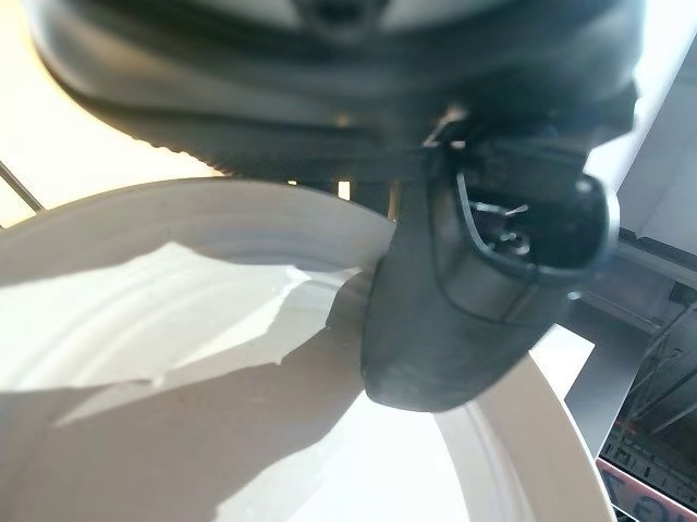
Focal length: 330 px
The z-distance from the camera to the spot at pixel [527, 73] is 0.062 meters.
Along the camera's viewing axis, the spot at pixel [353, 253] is 0.111 meters out.
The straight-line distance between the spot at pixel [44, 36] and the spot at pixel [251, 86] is 0.050 meters.
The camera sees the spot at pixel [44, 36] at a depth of 0.079 meters.
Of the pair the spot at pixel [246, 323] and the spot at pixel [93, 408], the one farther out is the spot at pixel [246, 323].
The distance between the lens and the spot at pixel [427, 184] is 0.066 meters.
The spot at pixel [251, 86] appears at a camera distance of 0.086 meters.
